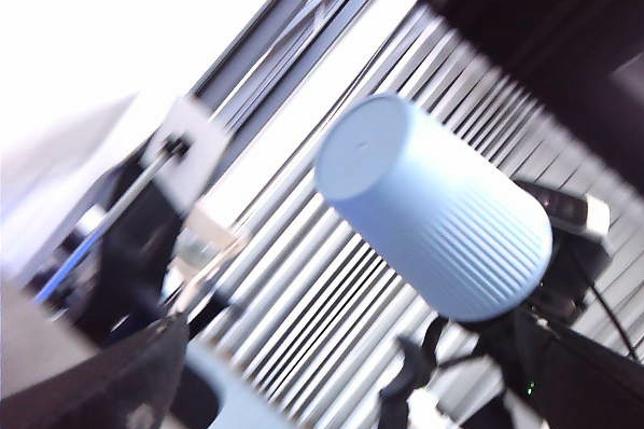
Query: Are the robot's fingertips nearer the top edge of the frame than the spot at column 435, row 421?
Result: yes
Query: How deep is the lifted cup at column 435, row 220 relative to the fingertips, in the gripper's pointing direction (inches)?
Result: 6.4 inches
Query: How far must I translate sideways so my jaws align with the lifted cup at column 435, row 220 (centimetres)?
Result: 5.0 centimetres to the right
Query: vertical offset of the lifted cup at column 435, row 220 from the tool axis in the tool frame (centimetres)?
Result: 2.8 centimetres down
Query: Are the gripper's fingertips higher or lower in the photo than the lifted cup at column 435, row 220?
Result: lower
